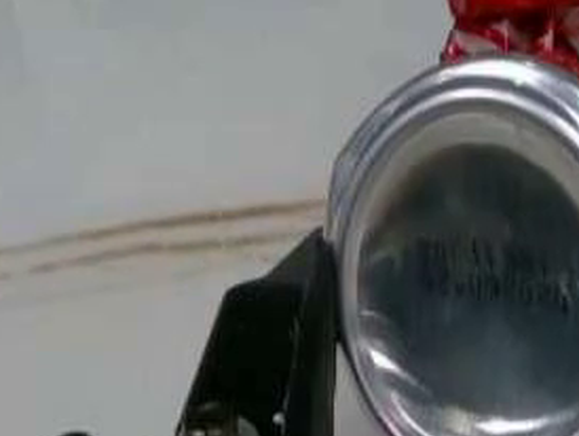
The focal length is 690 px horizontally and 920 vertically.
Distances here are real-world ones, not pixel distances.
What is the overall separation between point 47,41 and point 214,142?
126mm

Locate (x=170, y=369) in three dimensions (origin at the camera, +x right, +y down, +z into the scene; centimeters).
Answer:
(-3.2, 3.1, 19.3)

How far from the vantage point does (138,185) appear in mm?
251

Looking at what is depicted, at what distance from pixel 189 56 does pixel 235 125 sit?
5.3 cm

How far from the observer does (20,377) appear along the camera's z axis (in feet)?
0.68

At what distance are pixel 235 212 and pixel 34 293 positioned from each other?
0.07m

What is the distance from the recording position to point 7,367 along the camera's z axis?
0.692 feet

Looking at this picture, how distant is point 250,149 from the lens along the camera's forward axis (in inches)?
9.74

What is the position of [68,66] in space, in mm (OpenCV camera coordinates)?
(-95, -49, 319)

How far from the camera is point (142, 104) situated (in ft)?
0.93

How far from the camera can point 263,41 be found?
0.29 m

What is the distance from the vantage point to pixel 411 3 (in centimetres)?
28.3

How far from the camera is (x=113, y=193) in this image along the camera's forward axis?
0.823 ft

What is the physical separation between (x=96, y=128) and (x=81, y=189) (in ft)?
0.10

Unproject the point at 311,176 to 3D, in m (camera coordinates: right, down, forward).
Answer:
(0.008, -0.010, 0.229)

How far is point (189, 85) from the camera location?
11.22 inches
